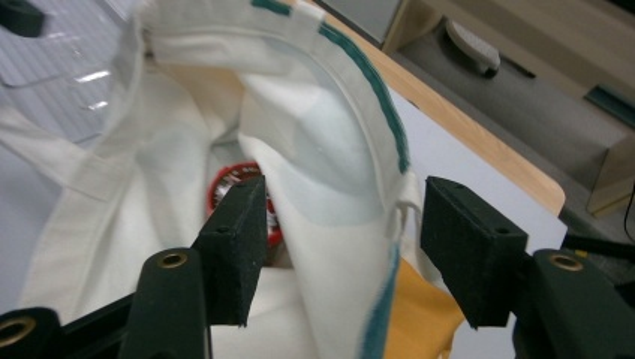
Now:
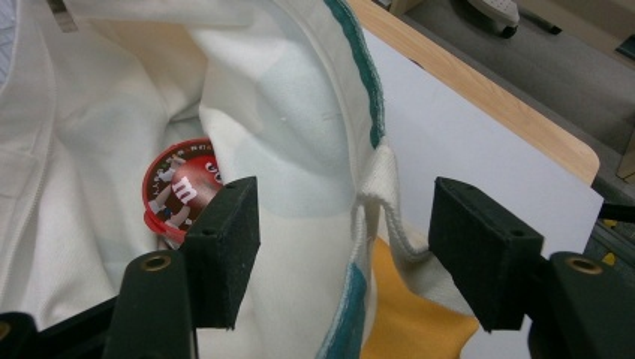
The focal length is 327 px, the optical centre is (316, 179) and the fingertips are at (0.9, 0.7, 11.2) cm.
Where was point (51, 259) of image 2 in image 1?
[134, 252]
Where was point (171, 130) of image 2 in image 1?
[212, 152]
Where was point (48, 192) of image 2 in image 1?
[128, 198]
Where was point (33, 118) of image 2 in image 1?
[128, 140]
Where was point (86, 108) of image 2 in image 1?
[152, 132]
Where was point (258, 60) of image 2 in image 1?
[298, 102]
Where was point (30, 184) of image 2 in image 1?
[116, 191]
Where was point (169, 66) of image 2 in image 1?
[214, 100]
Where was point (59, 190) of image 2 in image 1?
[136, 198]
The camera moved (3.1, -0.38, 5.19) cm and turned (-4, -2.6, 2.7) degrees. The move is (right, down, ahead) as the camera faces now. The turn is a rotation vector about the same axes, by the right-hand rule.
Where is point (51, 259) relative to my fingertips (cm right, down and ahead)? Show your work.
Match in image 1: (134, 252)
Lens distortion: small
Without the rotation = (134, 252) rotated by (4, 2.6, -2.7) degrees = (158, 235)
Shift in x = 158 − 51 = 107 px
Pixels from centre = 158 − 316 = -158 px
Depth = (focal length × move right − pixels from centre × move ahead) ÷ shift = (327 × 3.1 − (-158) × 5.19) ÷ 107 = (1013.7 − (-820.02)) ÷ 107 = 1833.72 ÷ 107 = 17.1 cm
Right of the camera ≈ -14.0 cm
Down from the camera ≈ 4.3 cm
Offset = (right, down, depth) − fingertips = (-14.0, 4.3, 17.1) − (0.9, 0.7, 11.2) = (-14.9, 3.6, 5.9) cm
Between the fingers? no
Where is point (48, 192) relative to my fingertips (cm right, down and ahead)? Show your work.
Match in image 1: (128, 198)
Lens distortion: small
Without the rotation = (128, 198) rotated by (4, 2.6, -2.7) degrees = (148, 183)
Shift in x = 148 − 48 = 100 px
Pixels from centre = 148 − 316 = -168 px
Depth = (focal length × move right − pixels from centre × move ahead) ÷ shift = (327 × 3.1 − (-168) × 5.19) ÷ 100 = (1013.7 − (-871.92)) ÷ 100 = 1885.62 ÷ 100 = 18.9 cm
Right of the camera ≈ -15.7 cm
Down from the camera ≈ 0.8 cm
Offset = (right, down, depth) − fingertips = (-15.7, 0.8, 18.9) − (0.9, 0.7, 11.2) = (-16.6, 0.1, 7.7) cm
Between the fingers? no
